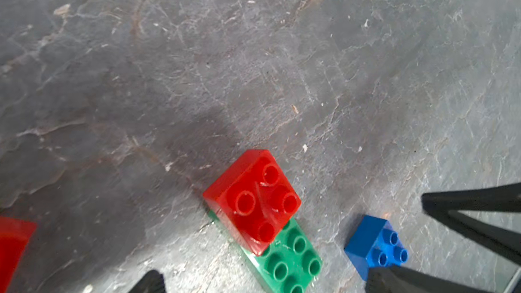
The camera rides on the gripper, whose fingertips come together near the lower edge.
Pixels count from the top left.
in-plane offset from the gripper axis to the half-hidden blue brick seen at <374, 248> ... Right: 7.4 cm; down: 6.7 cm.
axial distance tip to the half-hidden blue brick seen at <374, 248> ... 7.4 cm.
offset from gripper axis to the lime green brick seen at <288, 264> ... Right: 1.3 cm; down: 4.3 cm.
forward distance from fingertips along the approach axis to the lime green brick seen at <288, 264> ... 4.3 cm.
